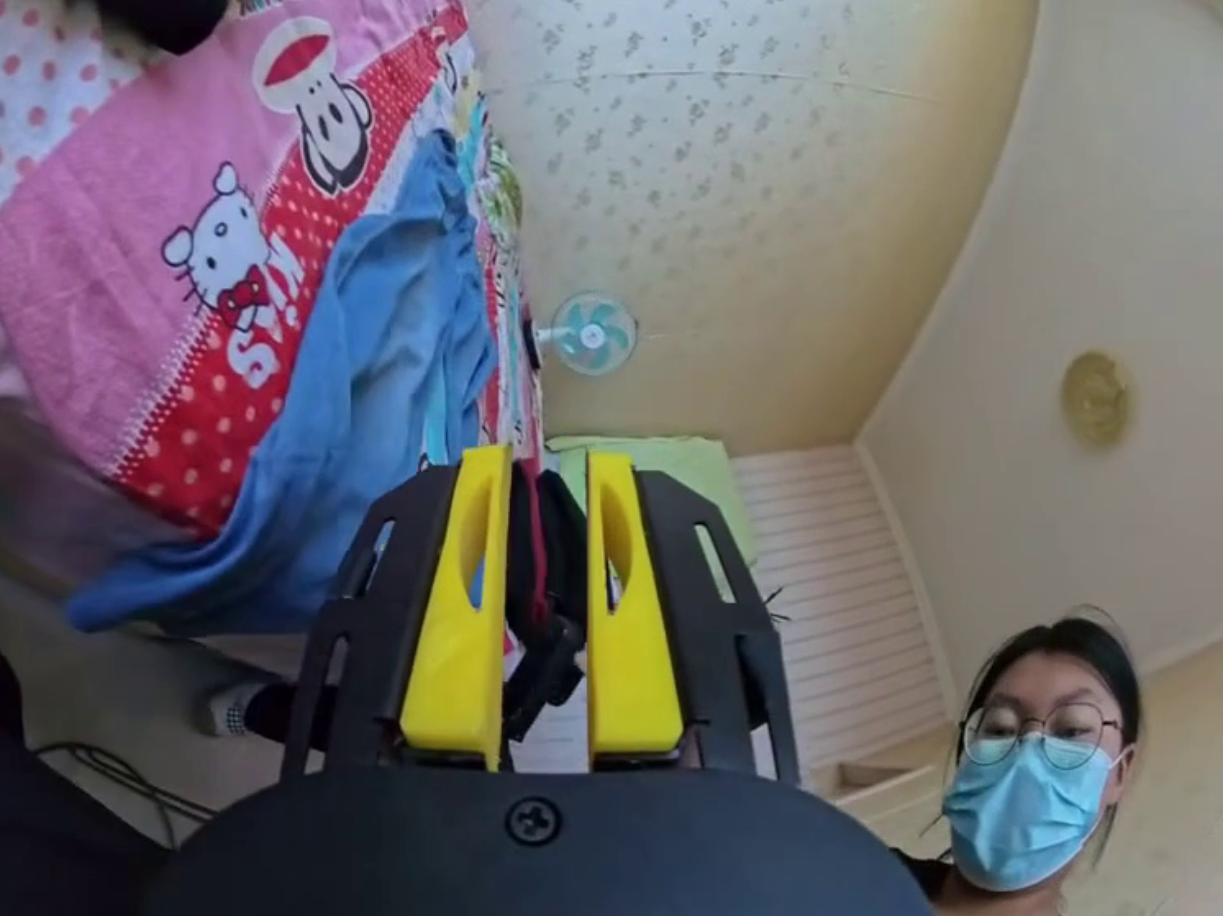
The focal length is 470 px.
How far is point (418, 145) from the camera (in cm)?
61.4
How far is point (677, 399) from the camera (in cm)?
261.5
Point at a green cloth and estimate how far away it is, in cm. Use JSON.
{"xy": [704, 464], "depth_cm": 276.1}
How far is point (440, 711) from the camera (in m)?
0.065
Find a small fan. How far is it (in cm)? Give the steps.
Location: (594, 333)
Edges: (563, 306), (616, 369)
Size in the image = √((616 - 563)² + (369 - 306)²) = 82 px
Physical size ≈ 34.8 cm
Depth = focal length × physical size / size in the image = 470 × 34.8 / 82 = 199.5 cm
